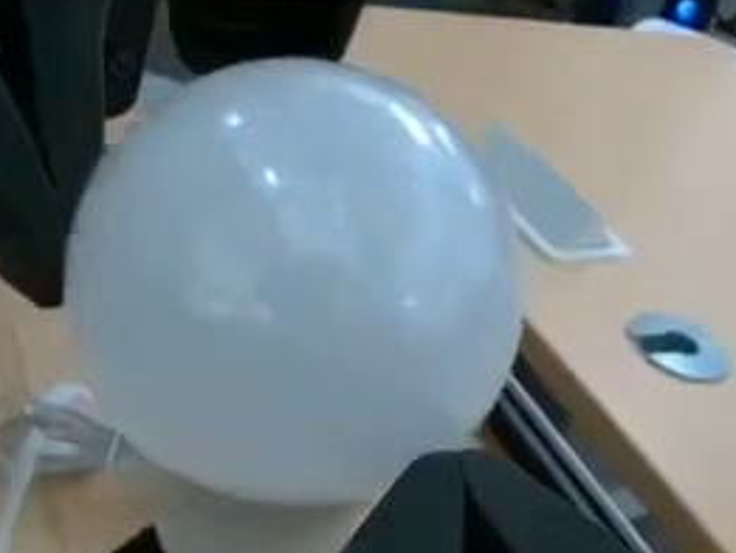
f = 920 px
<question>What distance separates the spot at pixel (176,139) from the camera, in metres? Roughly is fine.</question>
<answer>It's roughly 0.12 m from the lens.</answer>
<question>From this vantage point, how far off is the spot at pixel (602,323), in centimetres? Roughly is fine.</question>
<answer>Roughly 62 cm from the viewpoint.</answer>
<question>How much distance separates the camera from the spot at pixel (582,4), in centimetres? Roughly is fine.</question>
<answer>Estimated at 326 cm.</answer>
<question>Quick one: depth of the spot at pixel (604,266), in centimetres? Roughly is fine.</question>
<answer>I'd estimate 69 cm.</answer>
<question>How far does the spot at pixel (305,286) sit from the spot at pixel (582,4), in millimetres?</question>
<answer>Roughly 3372 mm in a straight line.</answer>
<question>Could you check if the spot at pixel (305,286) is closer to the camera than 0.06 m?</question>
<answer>No</answer>
